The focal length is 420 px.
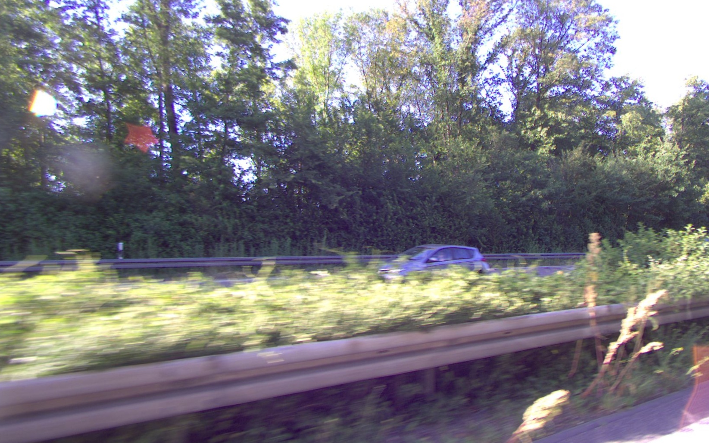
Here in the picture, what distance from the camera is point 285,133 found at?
69.2 ft

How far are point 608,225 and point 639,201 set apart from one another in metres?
3.87

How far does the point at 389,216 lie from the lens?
76.7 feet

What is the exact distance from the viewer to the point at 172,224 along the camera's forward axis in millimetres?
17773

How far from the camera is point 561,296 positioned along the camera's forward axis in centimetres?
425

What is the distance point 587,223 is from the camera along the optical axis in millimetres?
32188

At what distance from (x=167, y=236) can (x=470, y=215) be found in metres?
18.7

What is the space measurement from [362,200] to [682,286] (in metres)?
18.8

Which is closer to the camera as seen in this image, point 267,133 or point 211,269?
point 211,269

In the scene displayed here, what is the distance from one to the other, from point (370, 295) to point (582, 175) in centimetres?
3822

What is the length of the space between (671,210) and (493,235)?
75.2 feet

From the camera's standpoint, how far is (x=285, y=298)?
121 inches

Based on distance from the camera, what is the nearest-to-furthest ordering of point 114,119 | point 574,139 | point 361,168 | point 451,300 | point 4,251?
point 451,300
point 4,251
point 361,168
point 114,119
point 574,139

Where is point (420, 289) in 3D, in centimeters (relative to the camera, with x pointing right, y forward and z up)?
(53, 342, -53)

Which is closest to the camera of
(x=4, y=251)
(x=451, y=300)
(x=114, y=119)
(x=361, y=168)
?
(x=451, y=300)

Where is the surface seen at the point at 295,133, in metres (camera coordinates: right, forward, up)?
(-2.76, 20.12, 3.98)

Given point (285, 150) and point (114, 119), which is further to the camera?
point (114, 119)

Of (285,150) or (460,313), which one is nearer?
(460,313)

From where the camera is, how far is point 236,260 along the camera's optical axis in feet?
55.9

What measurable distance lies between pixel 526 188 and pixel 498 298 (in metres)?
28.5

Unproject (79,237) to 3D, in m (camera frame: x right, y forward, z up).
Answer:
(-10.16, 15.88, -0.57)

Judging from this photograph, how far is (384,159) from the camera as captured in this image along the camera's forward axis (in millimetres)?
25043

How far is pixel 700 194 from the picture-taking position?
42.1m
